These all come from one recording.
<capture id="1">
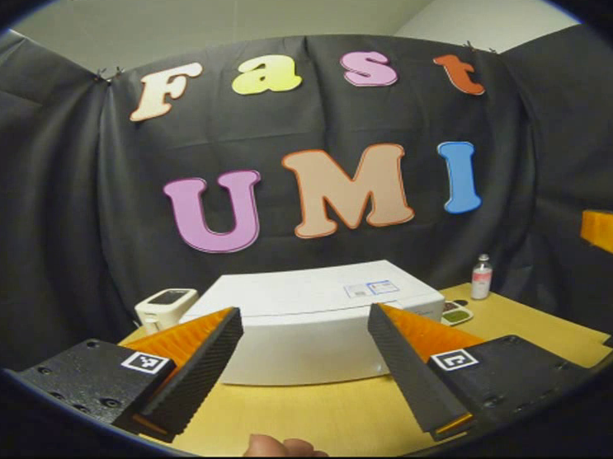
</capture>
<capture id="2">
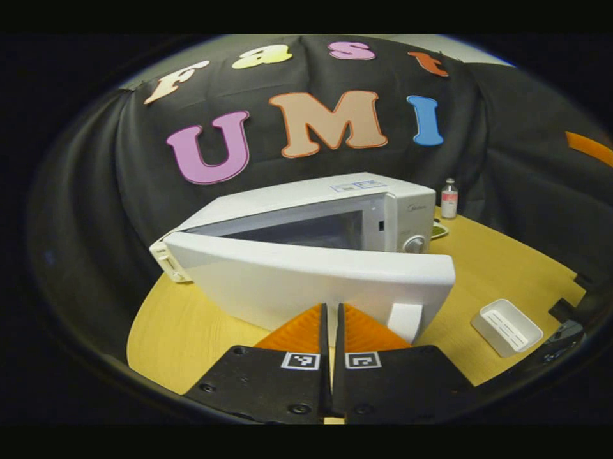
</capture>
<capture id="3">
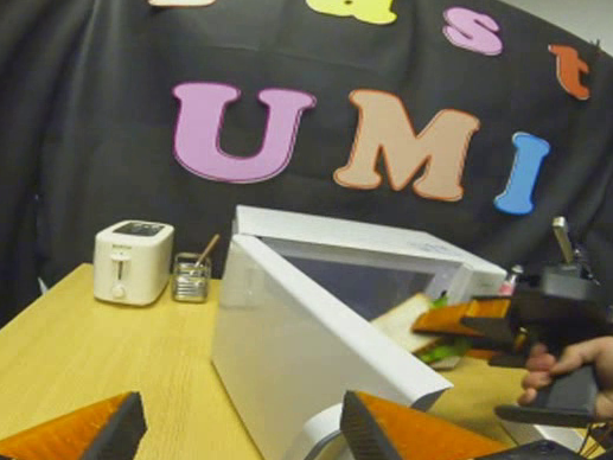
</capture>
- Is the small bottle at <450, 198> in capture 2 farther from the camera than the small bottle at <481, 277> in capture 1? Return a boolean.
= False
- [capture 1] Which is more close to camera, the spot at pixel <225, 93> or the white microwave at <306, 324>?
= white microwave at <306, 324>
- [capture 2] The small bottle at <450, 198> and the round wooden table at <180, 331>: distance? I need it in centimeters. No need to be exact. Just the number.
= 85
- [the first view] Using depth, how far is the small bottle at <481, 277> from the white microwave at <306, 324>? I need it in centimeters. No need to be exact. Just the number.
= 58
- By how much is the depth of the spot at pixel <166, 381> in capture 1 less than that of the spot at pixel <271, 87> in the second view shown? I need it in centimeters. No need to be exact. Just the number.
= 40
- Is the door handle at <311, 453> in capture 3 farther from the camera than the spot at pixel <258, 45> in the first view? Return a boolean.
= False
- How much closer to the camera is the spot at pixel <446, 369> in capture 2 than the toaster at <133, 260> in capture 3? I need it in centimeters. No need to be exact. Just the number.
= 56
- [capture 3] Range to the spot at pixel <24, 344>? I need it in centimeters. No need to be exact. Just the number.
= 40
